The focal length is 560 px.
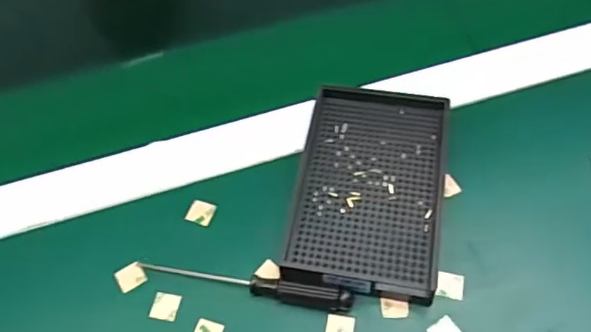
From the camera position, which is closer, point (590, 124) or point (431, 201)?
point (431, 201)

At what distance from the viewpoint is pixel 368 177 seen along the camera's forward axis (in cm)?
35.5

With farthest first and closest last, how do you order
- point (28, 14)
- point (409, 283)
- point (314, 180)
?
point (28, 14), point (314, 180), point (409, 283)

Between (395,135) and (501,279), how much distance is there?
4.40 inches

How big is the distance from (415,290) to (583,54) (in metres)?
0.224

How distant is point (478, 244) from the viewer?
340 millimetres

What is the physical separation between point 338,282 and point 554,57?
0.772ft

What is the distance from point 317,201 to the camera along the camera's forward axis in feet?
1.139

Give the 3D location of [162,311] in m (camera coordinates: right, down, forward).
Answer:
(-0.078, 0.085, 0.329)

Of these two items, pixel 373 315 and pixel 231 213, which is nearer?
pixel 373 315

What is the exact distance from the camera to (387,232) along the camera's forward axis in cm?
33.5

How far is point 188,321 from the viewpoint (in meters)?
0.326

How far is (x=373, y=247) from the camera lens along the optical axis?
33.2 cm

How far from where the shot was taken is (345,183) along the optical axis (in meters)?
0.353

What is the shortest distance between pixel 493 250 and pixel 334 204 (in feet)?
0.326

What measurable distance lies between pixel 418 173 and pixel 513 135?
8.0cm

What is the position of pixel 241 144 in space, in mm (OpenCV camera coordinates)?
(-38, -15, 395)

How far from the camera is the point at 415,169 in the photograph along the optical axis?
0.356 m

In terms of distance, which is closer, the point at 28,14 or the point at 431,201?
the point at 431,201

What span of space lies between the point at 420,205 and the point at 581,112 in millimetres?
139

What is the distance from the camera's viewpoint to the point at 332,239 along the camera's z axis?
33.5 centimetres

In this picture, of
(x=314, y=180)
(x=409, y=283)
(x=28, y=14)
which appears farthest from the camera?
(x=28, y=14)

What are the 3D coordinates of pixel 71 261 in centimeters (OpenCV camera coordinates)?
(-14.1, 6.0, 35.3)
